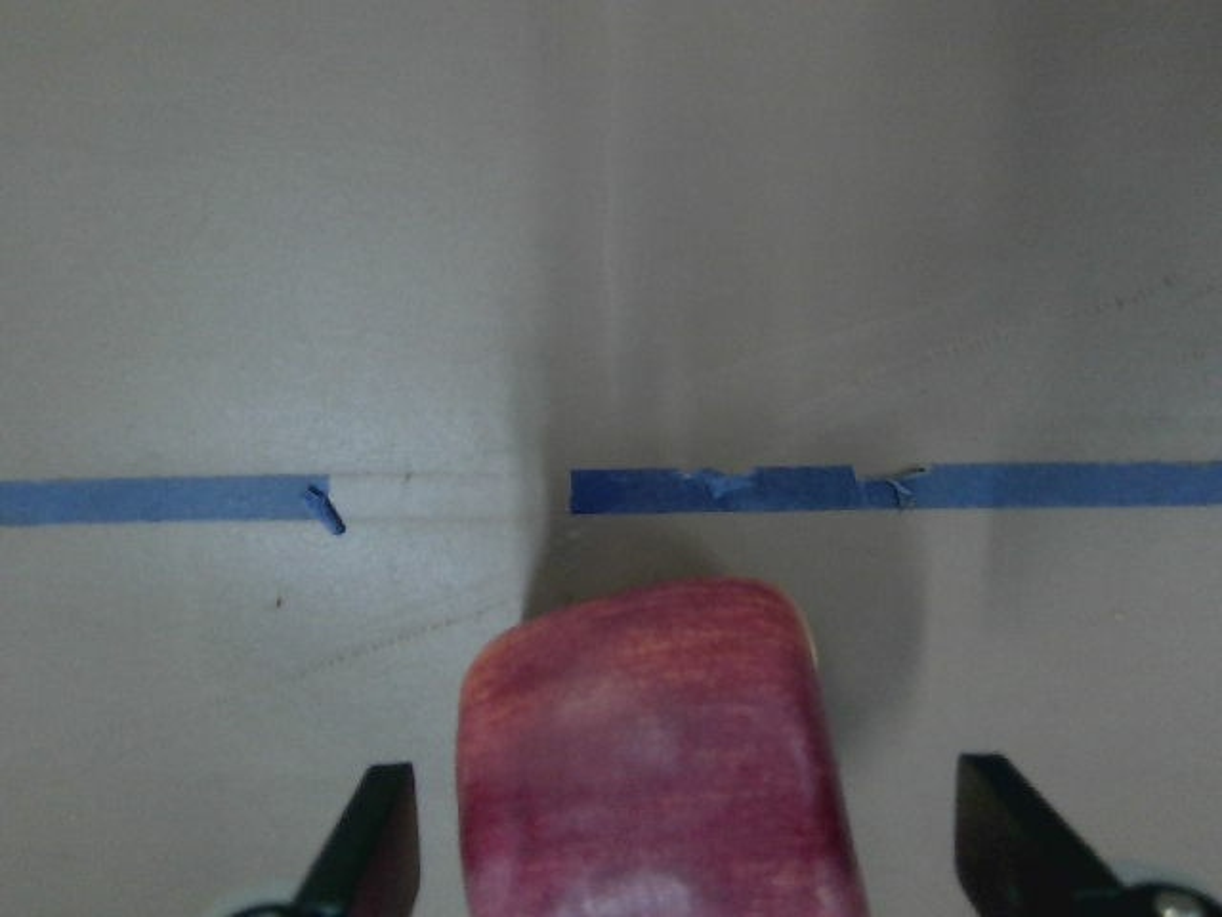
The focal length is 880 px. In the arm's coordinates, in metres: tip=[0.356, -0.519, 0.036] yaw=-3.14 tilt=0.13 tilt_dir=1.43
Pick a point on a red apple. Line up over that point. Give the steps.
Red apple: pixel (646, 768)
Where the gripper would land: (682, 784)
Gap right in the picture ≈ -0.006 m
Gap up in the picture ≈ 0.018 m
Picture right, in the arm's axes = (cos(yaw), sin(yaw)) = (cos(-3.14), sin(-3.14)) = (-1.000, -0.002)
Picture up, in the arm's axes = (-sin(yaw), cos(yaw)) = (0.002, -1.000)
Move = gap right · picture right + gap up · picture up = -0.006 · (-1.000, -0.002) + 0.018 · (0.002, -1.000) = (0.006, -0.018) m
Target = tip + move = (0.356, -0.519) + (0.006, -0.018) = (0.362, -0.537) m
Distance to move = √(0.006² + (-0.018)²) = 0.019 m
Lined up before the move (within 0.02 m)? 0.019 < 0.02, so yes
